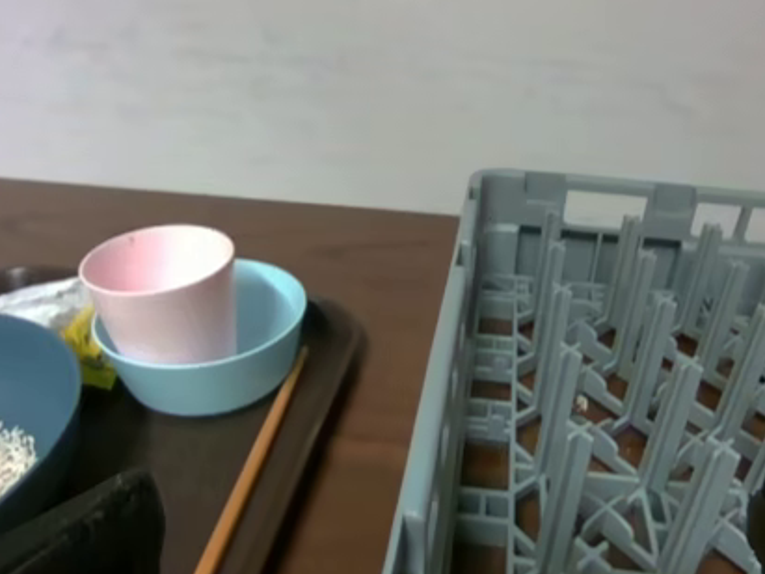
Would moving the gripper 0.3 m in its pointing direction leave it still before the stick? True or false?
False.
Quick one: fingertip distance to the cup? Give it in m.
0.246 m.
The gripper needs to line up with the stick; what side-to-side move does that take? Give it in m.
0.100 m left.
